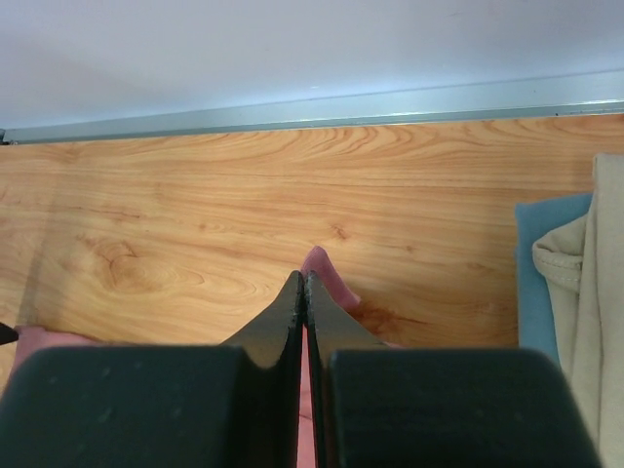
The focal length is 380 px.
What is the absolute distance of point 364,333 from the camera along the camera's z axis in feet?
0.295

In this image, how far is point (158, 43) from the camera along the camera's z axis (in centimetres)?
29.7

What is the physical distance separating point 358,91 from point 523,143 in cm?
13.9

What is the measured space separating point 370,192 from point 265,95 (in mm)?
146

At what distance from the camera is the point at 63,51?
336 mm

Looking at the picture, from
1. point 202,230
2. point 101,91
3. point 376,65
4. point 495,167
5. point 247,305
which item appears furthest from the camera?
point 101,91

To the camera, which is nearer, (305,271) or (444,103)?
(305,271)

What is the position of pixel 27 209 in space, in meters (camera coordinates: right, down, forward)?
(-0.425, -0.035, 0.566)

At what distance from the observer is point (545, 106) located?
0.256 metres

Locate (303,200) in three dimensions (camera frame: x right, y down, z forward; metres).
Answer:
(-0.003, -0.027, 0.322)

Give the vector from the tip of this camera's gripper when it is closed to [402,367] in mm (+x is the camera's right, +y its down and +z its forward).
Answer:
(9, -8, -116)

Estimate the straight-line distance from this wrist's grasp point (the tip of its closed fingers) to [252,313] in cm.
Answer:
18.8

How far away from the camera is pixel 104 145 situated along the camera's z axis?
496mm

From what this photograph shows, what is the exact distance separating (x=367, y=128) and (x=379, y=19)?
8.9 centimetres

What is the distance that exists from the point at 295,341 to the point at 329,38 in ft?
0.769

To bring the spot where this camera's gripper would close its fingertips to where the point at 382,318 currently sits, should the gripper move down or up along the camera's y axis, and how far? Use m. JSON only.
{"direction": "down", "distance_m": 0.041}

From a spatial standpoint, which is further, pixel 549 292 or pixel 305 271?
pixel 549 292

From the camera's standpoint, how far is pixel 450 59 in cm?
25.7

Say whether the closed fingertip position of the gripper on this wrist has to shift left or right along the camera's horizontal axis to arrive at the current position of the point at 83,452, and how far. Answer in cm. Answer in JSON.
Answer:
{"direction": "left", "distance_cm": 1.7}

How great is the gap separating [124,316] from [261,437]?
1.349ft

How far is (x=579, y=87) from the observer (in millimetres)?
243

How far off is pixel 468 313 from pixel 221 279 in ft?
0.695

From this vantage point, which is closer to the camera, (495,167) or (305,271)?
(305,271)

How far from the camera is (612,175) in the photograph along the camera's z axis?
184 mm

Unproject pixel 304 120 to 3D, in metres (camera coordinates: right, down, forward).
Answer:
(-0.003, -0.103, 0.347)

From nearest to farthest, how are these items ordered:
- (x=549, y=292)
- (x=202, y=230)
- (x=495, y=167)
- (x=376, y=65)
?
(x=549, y=292)
(x=495, y=167)
(x=376, y=65)
(x=202, y=230)

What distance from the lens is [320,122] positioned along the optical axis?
0.339m
